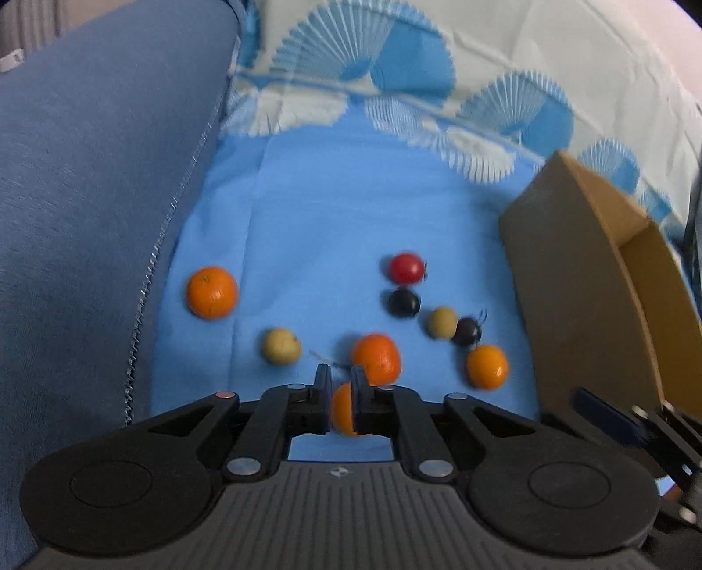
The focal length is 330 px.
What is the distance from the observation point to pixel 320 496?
2.05 inches

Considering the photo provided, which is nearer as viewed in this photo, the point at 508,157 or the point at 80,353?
the point at 80,353

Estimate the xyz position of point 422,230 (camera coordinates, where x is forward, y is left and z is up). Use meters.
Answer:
(0.340, -0.086, 0.067)

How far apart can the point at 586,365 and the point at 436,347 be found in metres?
0.14

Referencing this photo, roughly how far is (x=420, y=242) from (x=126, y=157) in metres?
0.28

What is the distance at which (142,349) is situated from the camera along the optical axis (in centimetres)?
19.3

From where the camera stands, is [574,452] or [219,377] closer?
[574,452]

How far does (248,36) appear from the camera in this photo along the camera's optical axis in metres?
0.33

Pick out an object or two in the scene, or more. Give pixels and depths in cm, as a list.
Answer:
- fruits (377,358): 22.3 cm
- box (588,281): 24.0 cm
- sheet (334,211): 31.8 cm

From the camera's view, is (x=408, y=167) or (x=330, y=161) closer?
(x=330, y=161)

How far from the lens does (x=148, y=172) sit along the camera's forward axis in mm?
176

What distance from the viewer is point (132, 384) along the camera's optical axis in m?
0.17

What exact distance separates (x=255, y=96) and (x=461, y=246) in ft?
1.16

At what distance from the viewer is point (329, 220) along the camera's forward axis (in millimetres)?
311

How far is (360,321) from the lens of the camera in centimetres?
26.8

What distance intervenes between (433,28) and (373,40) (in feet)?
0.31

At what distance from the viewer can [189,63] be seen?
0.21m

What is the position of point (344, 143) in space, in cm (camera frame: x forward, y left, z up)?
(37.6, -0.3, 18.7)
